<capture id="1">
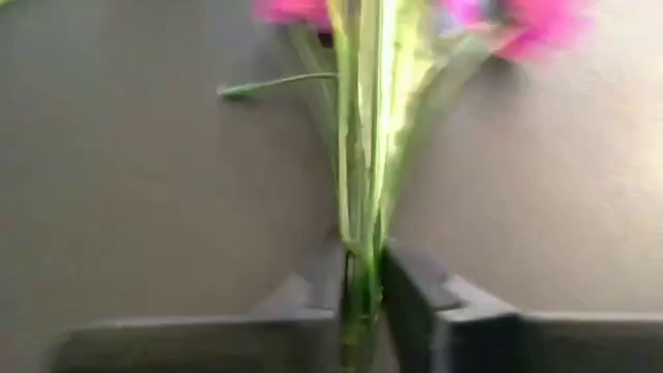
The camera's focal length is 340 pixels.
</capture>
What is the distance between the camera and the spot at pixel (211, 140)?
10.3 cm
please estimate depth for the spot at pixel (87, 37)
11.7 cm
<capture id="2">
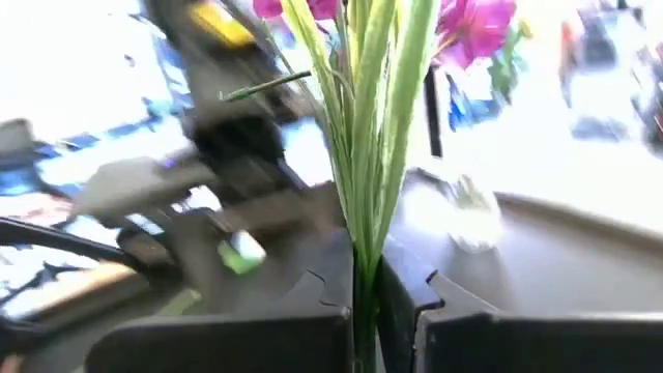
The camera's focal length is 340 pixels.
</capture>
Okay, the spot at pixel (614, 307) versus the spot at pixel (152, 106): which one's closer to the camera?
The spot at pixel (614, 307)
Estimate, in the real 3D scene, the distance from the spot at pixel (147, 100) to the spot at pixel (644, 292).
299.0 cm
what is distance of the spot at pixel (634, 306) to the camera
31.9 cm
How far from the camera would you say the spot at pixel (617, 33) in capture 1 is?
12.6 cm
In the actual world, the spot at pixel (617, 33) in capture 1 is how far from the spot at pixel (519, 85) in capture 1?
4.9 cm
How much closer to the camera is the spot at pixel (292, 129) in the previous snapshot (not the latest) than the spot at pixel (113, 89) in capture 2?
234.0 cm
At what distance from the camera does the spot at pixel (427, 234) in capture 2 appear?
49.4 cm
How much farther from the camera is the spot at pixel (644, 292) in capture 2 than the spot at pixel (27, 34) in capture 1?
21.4 cm
